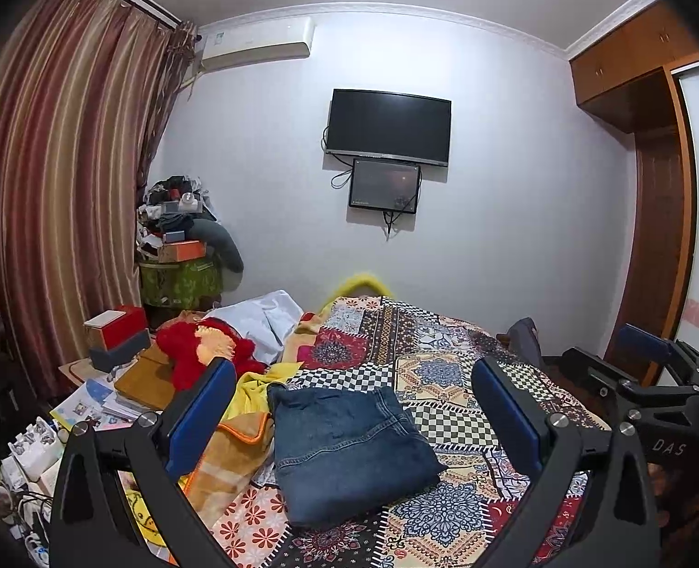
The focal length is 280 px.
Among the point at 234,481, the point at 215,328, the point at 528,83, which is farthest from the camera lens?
the point at 528,83

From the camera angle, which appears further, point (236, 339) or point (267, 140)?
point (267, 140)

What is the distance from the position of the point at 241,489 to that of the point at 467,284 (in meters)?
1.705

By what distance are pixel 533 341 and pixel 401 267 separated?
1033 millimetres

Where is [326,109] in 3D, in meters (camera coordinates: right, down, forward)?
(-0.152, -1.105, 1.547)

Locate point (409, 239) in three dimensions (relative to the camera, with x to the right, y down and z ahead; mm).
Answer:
(373, -272, 1704)

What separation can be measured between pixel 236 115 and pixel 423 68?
1.315 meters

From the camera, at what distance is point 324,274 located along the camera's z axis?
1821 millimetres

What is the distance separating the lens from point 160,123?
59.80 inches

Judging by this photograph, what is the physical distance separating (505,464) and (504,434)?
454mm

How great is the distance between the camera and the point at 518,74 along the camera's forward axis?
4.278 feet

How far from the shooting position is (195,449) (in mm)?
71

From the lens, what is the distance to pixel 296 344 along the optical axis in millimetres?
833

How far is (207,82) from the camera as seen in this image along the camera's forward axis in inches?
61.03

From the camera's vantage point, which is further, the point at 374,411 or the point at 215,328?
the point at 215,328

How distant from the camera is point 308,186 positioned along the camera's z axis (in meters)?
1.690

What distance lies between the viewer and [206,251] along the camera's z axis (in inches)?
62.80
